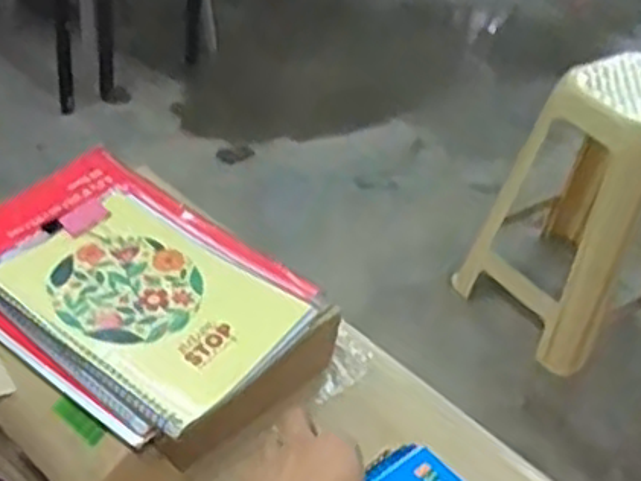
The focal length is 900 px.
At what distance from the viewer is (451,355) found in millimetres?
2436

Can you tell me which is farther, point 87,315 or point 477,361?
point 477,361

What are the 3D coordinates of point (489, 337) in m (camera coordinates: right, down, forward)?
(0.451, 0.258, 2.409)

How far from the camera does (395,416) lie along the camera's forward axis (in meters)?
0.784

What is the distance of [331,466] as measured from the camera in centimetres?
51.1

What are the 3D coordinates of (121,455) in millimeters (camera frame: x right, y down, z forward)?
(-143, 155, 638)

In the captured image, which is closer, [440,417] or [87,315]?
[87,315]

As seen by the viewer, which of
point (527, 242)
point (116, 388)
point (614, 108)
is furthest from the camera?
point (527, 242)

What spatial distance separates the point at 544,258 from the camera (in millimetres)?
2759

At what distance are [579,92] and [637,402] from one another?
766 millimetres

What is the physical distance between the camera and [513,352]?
93.85 inches

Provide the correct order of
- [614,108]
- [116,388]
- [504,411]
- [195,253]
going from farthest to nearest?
[504,411] → [614,108] → [195,253] → [116,388]

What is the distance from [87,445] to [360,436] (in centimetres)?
23.8

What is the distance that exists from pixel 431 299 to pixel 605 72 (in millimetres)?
763

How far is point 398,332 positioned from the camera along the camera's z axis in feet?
8.019

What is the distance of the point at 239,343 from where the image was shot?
677 millimetres

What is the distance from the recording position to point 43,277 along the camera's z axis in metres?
0.707

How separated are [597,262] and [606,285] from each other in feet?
0.199

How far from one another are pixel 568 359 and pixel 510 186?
46.4 centimetres

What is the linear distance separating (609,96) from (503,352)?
2.382ft

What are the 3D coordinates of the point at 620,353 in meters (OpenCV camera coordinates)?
(0.739, 0.280, 2.236)

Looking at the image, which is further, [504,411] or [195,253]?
[504,411]

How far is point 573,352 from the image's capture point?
2277 mm
